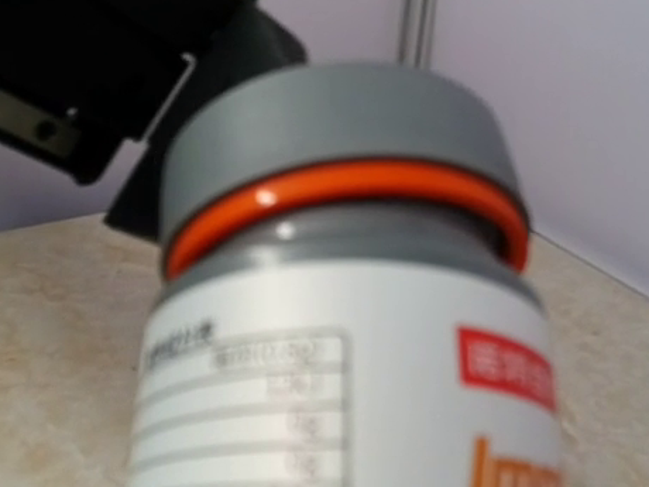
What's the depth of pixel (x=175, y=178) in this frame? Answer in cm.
That's 9.0 cm.
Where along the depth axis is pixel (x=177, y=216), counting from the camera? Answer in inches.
Pixel (x=177, y=216) sits about 3.4 in away.
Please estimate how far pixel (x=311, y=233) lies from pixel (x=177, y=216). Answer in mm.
It comes to 20 mm.
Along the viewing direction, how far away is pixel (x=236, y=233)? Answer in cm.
Maybe 8.1 cm.
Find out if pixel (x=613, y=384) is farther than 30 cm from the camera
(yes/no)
yes
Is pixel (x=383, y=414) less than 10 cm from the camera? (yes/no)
yes
